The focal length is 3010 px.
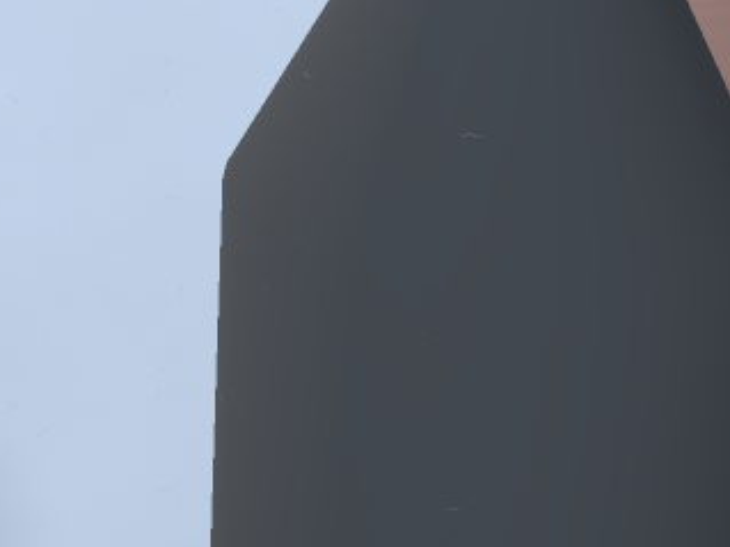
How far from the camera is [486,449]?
0.449m

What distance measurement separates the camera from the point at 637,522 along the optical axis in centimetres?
46.0

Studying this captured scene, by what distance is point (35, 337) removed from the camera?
723 mm

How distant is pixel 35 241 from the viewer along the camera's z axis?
0.713m

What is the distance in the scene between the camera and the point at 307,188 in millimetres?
452

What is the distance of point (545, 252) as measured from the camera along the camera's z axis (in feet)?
1.444

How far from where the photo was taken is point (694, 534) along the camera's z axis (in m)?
0.470

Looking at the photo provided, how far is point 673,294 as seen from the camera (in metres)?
0.447

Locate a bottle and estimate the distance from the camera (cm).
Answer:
(490,307), 44.0 cm

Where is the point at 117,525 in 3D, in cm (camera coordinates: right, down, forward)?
(-6.2, 6.3, 75.0)
